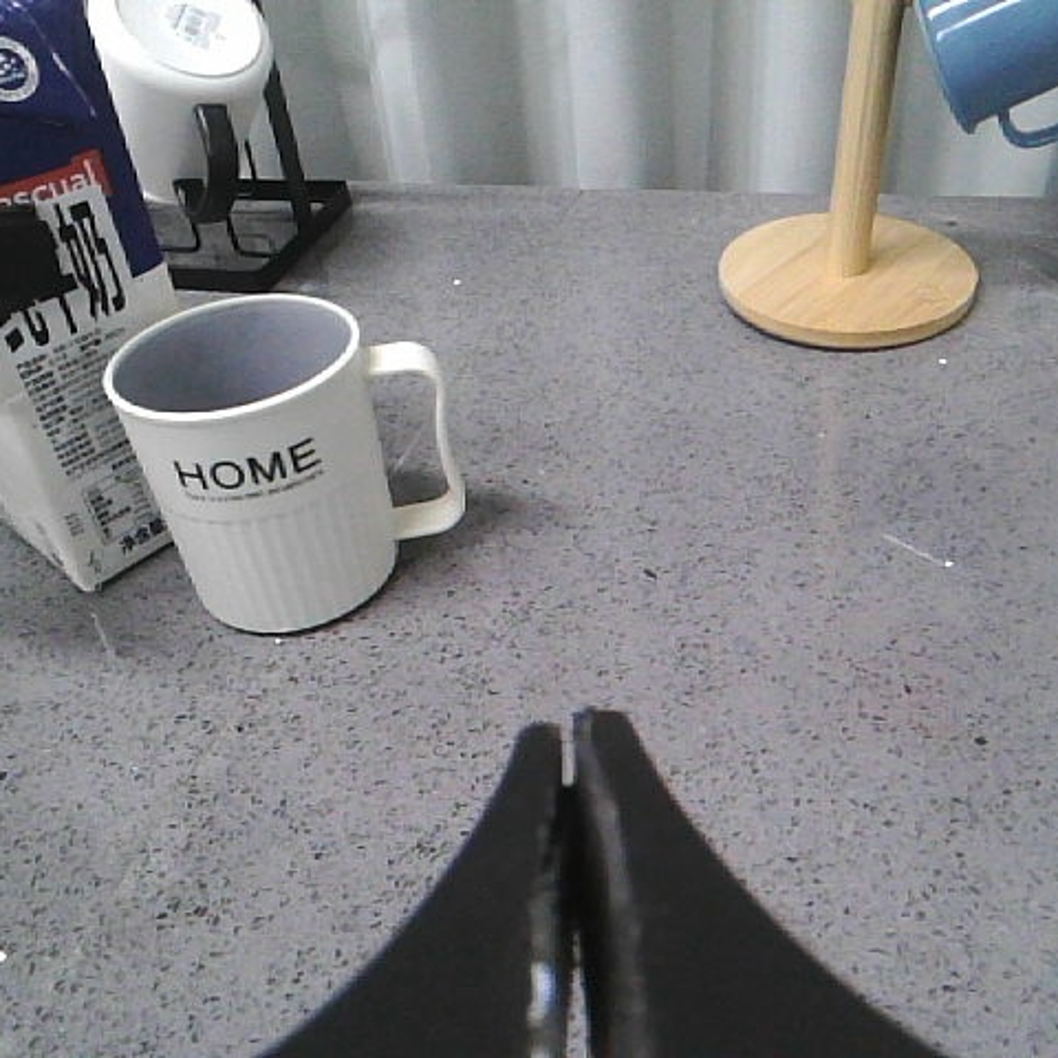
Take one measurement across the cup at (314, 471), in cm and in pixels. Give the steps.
Real size ≈ 11.6 cm
Endpoints: (235, 297), (371, 596)
Size in the image = √((371 − 235)² + (596 − 297)²) = 328 px
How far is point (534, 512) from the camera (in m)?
0.434
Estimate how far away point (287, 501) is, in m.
0.349
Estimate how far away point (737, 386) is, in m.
0.495
